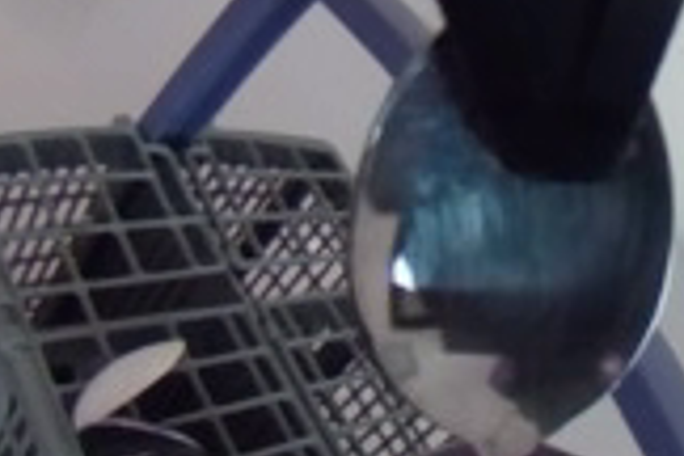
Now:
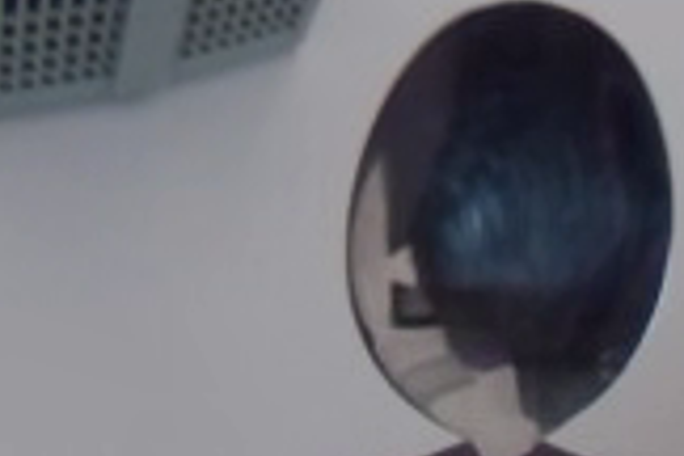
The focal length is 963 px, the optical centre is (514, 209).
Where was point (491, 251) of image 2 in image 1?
moved
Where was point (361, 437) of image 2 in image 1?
out of view
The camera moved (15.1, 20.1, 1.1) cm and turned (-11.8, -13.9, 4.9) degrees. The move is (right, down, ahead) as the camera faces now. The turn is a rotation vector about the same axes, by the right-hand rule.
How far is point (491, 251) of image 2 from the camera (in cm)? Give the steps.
Match in image 1: it moved, so can't triangulate
Depth by eye ~ 8.3 cm
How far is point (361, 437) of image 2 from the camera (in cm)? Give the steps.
Match in image 1: out of view, so can't triangulate
Depth by eye ~ 27.8 cm
